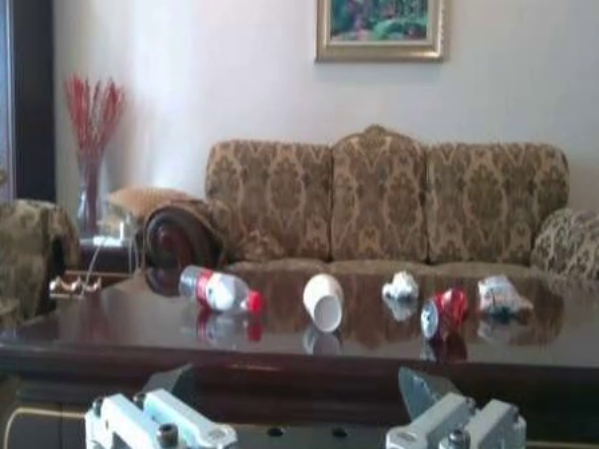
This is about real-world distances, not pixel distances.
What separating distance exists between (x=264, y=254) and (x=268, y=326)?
1.328m

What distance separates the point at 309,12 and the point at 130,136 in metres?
1.403

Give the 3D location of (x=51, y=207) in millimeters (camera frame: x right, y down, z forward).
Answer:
(-944, -48, 1600)

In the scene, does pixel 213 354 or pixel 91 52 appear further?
pixel 91 52

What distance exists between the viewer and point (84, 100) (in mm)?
2824

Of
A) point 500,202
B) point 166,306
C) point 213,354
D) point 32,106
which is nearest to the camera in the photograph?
point 213,354

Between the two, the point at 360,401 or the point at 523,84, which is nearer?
the point at 360,401

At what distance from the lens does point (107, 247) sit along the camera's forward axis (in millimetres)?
2143

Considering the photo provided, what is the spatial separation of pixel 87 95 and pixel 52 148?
18.04 inches

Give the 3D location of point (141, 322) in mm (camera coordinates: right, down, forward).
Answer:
(-326, 151, 874)

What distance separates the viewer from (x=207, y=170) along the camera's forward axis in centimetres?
268.0

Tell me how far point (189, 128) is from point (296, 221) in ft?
3.214

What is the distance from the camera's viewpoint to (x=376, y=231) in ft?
8.463

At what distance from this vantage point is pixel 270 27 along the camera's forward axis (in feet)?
9.707

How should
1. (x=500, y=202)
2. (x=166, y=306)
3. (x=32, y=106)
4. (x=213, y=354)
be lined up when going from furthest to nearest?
(x=32, y=106)
(x=500, y=202)
(x=166, y=306)
(x=213, y=354)

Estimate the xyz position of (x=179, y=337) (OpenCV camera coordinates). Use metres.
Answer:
(-0.222, 0.156, 0.790)

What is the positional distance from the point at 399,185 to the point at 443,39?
2.776 ft

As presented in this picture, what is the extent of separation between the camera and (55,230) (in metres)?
1.582

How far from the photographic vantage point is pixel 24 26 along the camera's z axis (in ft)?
8.983

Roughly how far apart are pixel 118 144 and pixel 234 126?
0.847 meters

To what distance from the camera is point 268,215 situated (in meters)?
2.611

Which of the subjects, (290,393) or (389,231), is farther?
(389,231)

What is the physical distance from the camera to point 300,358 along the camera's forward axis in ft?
2.393
